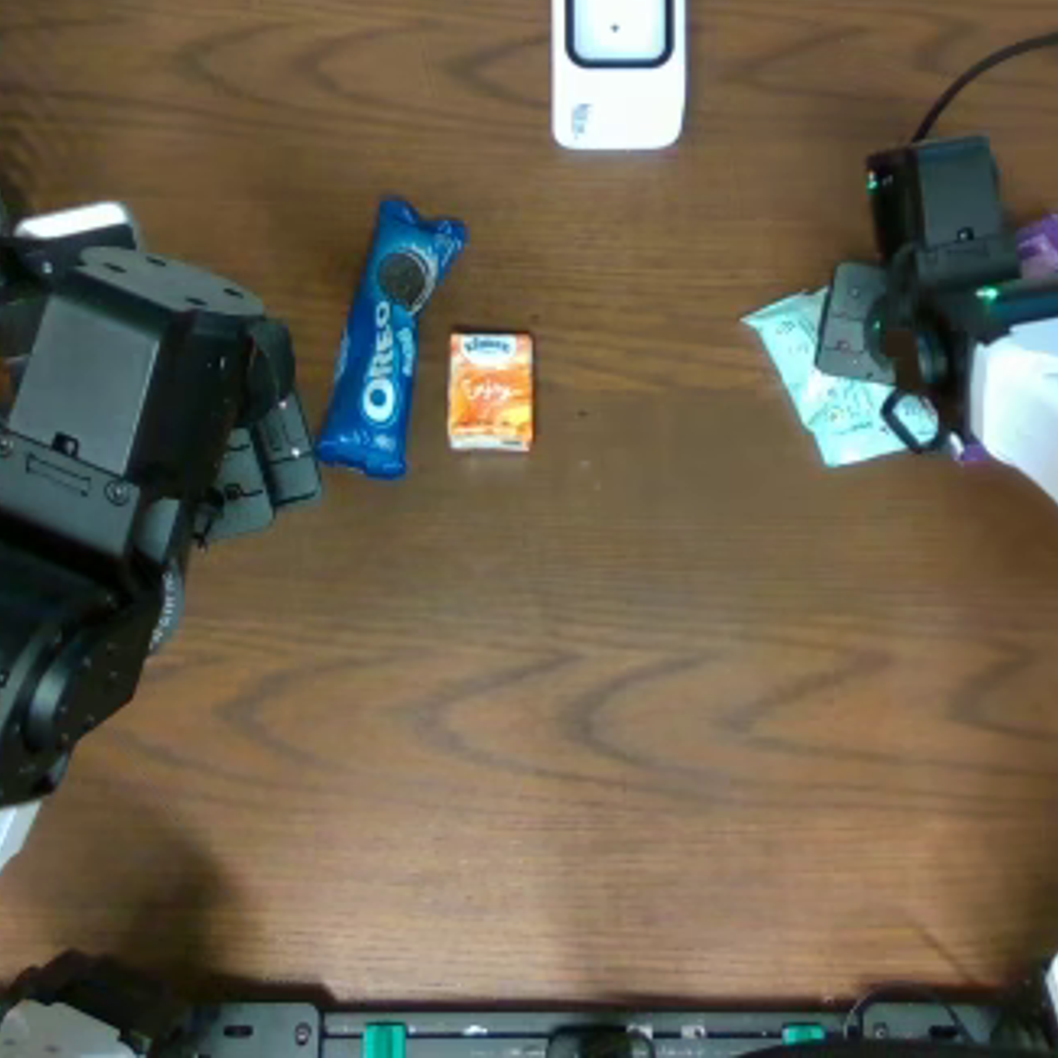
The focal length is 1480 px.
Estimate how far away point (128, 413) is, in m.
0.415
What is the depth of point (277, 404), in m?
0.571
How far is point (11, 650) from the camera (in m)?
0.377
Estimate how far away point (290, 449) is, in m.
0.578
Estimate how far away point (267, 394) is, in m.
0.575
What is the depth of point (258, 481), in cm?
55.9
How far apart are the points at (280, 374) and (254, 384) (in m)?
0.011
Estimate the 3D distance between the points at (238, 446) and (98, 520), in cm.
13.2
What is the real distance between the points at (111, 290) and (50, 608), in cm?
9.2
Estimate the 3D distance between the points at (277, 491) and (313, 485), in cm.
1.4
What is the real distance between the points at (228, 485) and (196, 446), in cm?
11.2
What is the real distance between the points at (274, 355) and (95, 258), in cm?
13.5
